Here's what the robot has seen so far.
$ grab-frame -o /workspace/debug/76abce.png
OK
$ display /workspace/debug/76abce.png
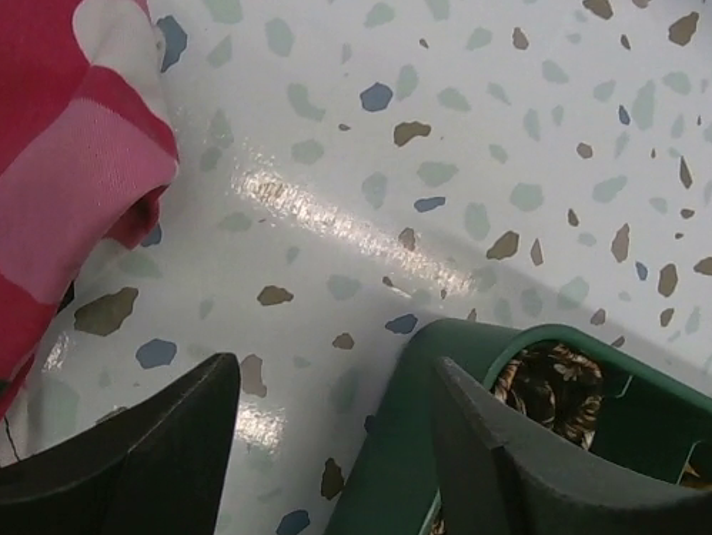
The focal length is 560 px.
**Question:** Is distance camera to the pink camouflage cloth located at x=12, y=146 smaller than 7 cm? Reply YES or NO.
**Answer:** NO.

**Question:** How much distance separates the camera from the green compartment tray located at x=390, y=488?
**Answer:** Approx. 21.2 cm.

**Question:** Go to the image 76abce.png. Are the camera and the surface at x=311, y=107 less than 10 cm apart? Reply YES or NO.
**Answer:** NO.

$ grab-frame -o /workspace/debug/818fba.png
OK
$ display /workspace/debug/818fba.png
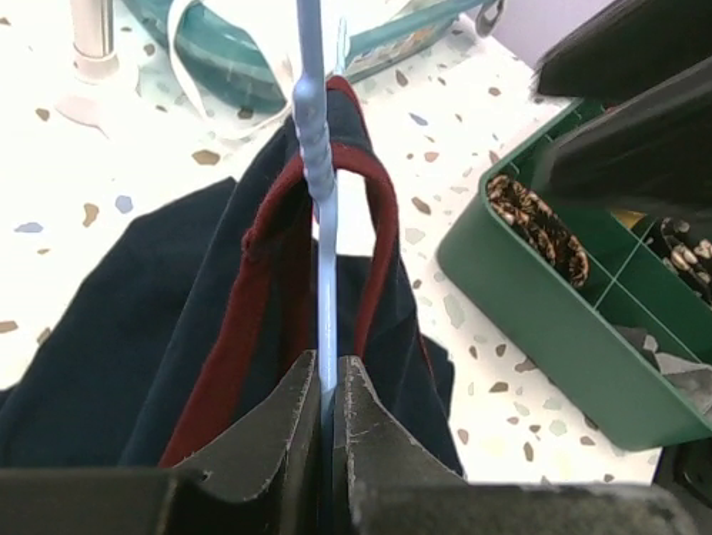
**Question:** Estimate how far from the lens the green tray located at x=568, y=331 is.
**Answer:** Approx. 37.2 cm.

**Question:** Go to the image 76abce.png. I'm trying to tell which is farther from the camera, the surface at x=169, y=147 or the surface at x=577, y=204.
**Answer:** The surface at x=577, y=204.

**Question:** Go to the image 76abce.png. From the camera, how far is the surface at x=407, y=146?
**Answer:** Approx. 25.8 cm.

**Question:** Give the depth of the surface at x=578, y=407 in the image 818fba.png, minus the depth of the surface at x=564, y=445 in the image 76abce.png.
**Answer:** 32.3 cm.

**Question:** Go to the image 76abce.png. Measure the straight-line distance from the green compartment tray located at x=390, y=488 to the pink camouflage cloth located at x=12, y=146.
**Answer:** Approx. 17.1 cm.

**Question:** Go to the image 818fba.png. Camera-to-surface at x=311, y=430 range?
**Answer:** Approx. 9.5 cm.

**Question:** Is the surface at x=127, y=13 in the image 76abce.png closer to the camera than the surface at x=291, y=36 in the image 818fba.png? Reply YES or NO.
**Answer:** YES.

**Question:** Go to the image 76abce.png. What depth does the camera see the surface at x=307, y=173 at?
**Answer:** Approx. 24.4 cm.

